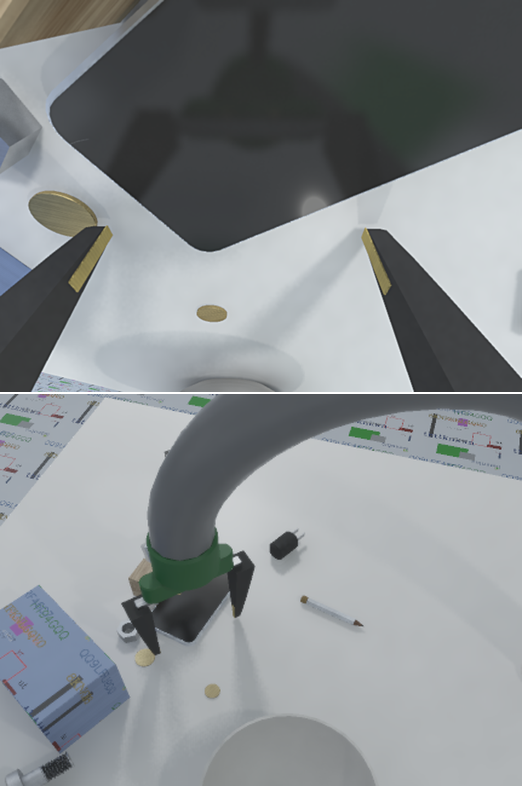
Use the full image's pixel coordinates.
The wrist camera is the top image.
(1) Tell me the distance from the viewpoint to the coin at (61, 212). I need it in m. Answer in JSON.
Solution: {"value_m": 0.102}
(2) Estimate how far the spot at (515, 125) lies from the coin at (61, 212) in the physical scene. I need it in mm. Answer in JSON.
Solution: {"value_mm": 157}
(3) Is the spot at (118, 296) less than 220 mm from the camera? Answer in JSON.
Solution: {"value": true}
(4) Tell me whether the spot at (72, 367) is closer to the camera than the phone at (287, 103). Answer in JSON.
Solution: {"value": false}
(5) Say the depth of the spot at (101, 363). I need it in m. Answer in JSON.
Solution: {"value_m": 0.221}
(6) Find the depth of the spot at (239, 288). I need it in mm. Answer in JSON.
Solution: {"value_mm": 140}
